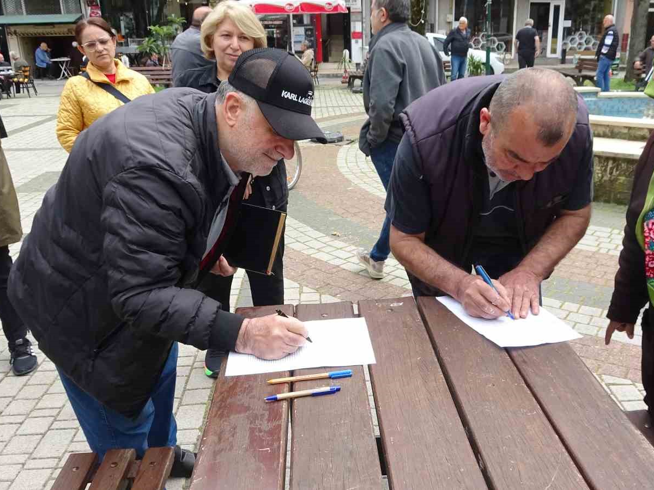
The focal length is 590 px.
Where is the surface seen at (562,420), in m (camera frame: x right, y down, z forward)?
(0.57, 0.43, 1.40)

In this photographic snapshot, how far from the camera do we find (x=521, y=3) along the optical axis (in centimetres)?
2753

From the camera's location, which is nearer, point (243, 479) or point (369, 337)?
point (243, 479)

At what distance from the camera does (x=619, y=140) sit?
6.41 m

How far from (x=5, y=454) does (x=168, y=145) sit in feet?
6.92

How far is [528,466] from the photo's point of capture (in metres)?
1.26

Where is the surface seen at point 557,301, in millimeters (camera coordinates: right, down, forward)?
(1582, 387, 3953)

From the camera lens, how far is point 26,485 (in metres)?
2.63

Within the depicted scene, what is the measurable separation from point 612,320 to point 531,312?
0.45 meters

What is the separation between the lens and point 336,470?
1.28 metres

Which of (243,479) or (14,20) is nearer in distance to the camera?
(243,479)

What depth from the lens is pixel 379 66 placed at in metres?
4.05

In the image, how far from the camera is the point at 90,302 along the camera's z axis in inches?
66.0

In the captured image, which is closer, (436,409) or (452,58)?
(436,409)

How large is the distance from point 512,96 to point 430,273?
70cm

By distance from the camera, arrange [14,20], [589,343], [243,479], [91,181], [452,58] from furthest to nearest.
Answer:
[14,20]
[452,58]
[589,343]
[91,181]
[243,479]

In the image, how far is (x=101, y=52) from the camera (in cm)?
350

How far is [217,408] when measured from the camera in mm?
1503

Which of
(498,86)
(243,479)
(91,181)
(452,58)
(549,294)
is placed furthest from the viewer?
(452,58)

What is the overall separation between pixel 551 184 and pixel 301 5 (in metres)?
15.1

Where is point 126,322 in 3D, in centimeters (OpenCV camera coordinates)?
(-56, 22, 170)

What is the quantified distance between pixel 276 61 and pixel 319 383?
863 mm

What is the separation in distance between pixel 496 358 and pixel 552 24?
29975 millimetres
